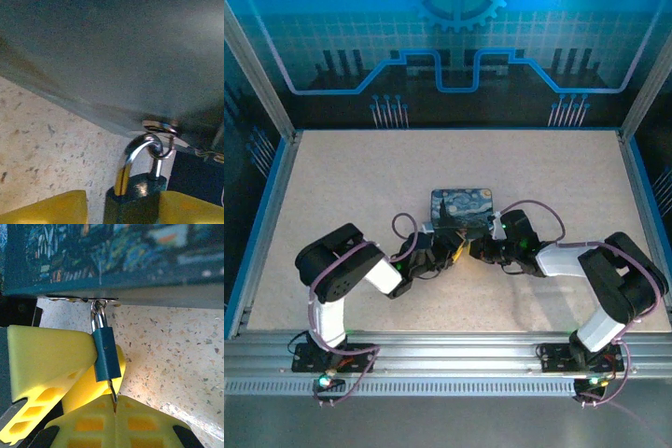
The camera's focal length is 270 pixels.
Operator: how far to the small teal metal padlock at (x=130, y=215) from gripper tips in each direction
(in cm) Count right and up and forward as positive.
Robot: +0.3, -0.4, -0.2
